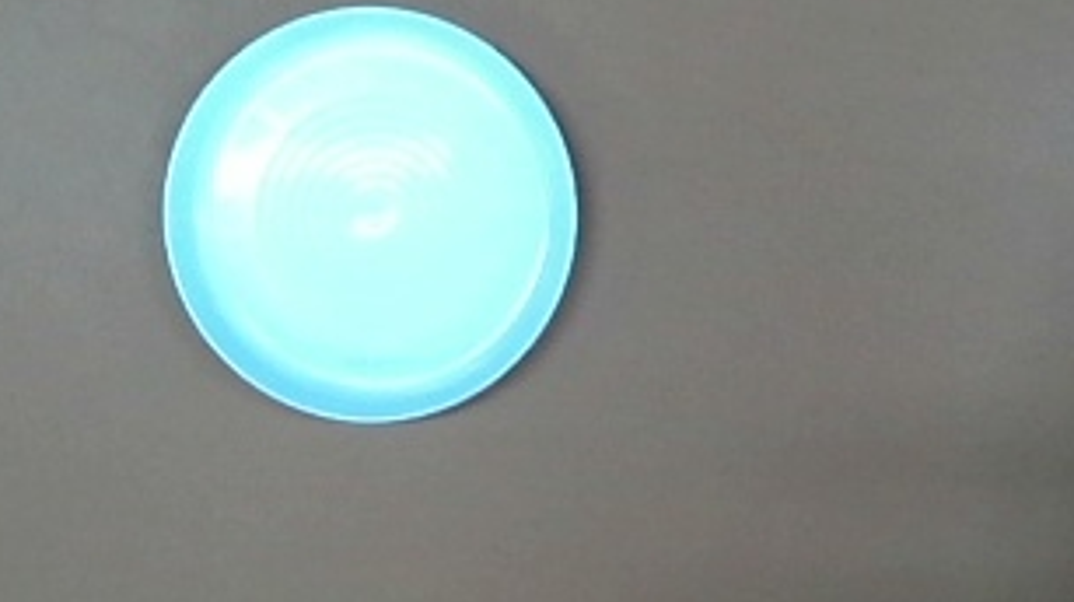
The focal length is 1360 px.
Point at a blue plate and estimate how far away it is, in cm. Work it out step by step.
Location: (369, 187)
Opposite edges: (370, 8), (370, 421)
Size in the image = 421 - 8 = 413 px
Physical size: about 18.6 cm
Depth = focal length * physical size / size in the image = 1360 * 18.6 / 413 = 61.2 cm
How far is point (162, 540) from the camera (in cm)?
63.3
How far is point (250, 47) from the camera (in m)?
0.601
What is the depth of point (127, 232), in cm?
62.4
